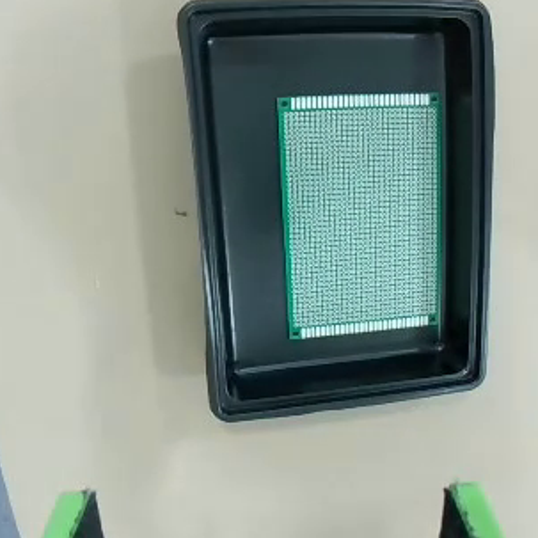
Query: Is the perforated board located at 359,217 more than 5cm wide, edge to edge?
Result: Yes
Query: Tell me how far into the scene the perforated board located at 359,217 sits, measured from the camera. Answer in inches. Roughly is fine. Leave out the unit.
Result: 12
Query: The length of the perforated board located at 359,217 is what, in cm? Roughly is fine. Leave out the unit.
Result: 12
